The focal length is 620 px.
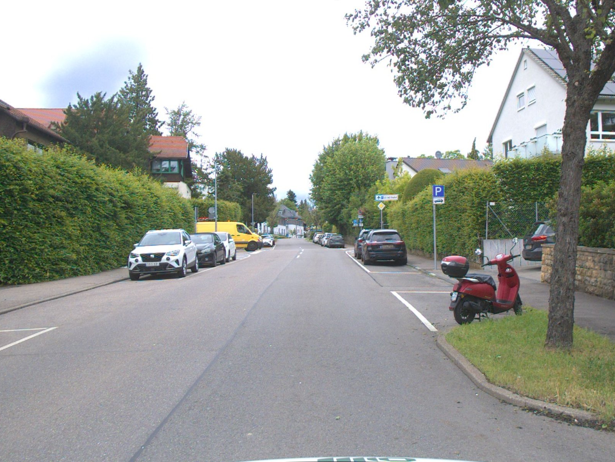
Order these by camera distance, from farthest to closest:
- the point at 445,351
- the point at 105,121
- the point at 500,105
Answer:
the point at 105,121 > the point at 500,105 > the point at 445,351

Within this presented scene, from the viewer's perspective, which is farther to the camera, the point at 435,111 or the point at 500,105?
the point at 500,105

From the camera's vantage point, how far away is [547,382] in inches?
230

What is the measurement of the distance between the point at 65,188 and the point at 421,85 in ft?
47.4

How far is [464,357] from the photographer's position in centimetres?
734

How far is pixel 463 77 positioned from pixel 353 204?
67722mm

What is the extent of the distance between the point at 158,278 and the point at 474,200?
1115 cm

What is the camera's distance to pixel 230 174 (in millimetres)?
76149

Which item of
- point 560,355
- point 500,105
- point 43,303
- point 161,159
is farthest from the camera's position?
point 161,159

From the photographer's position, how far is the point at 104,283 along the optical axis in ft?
60.9

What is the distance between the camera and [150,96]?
80.3 metres

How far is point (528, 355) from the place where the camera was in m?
6.98

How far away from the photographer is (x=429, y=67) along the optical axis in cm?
920

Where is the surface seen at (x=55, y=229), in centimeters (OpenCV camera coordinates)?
(-799, -5, 2006)

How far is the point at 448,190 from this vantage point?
982 inches

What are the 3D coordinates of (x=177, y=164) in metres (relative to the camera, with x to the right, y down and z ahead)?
(-14.09, -6.88, 68.21)

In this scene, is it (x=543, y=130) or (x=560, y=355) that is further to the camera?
(x=543, y=130)

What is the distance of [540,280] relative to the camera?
1613 cm

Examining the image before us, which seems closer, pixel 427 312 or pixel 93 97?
pixel 427 312

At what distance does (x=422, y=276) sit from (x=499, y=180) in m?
5.18

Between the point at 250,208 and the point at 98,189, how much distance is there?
56.5 m

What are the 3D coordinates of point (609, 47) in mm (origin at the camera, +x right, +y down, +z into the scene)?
(3355, -1936, 6745)

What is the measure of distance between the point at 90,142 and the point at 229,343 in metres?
48.4
